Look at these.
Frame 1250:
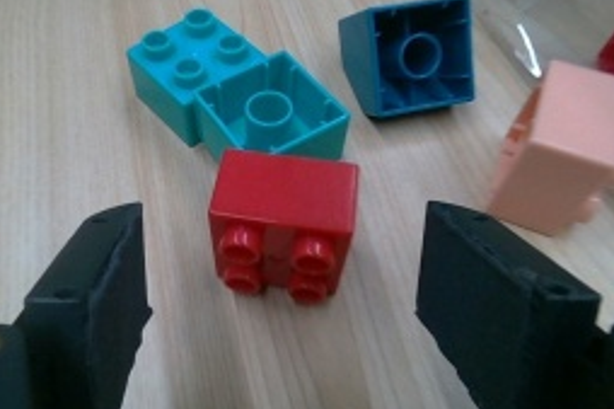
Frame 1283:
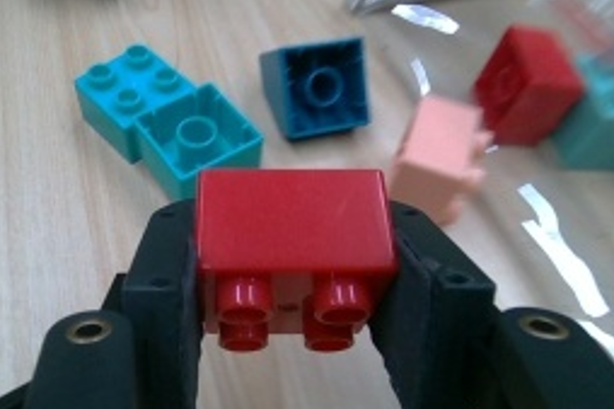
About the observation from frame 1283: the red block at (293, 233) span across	0.031 m.
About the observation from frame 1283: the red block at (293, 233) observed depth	0.087 m.
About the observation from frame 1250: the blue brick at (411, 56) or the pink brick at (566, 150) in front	The pink brick.
